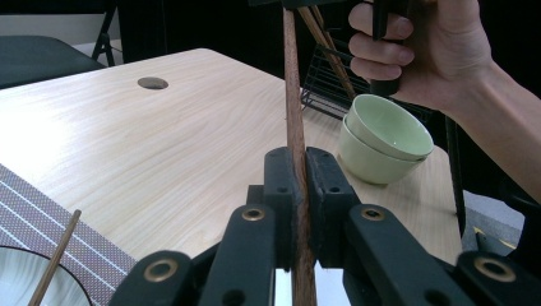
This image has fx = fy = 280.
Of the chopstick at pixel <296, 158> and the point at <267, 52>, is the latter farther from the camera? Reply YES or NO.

YES

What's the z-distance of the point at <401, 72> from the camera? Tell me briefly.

Somewhere near 22.7 cm.

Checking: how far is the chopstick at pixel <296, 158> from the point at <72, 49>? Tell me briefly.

123.3 cm or so.

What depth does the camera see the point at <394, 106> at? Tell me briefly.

About 41.1 cm from the camera.

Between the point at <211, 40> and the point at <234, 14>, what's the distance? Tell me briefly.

Approximately 20.0 cm.

